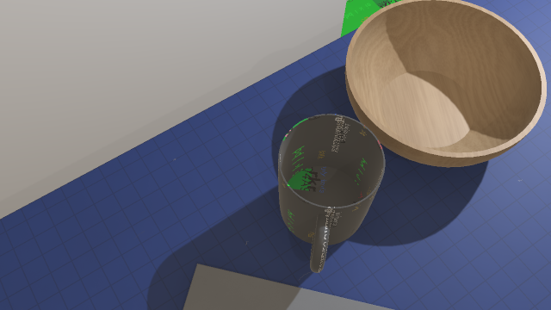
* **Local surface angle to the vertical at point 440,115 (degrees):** 90
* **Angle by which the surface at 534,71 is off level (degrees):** 85
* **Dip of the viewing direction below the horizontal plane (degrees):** 62
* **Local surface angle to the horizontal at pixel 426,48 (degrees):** 42
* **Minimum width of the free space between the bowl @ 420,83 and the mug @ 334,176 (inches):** 0.8
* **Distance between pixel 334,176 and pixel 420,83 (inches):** 5.3
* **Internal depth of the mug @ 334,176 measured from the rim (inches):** 3.2
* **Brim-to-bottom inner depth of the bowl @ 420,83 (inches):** 2.3
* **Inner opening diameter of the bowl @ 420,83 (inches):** 6.3
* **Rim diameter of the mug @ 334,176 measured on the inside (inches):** 3.0
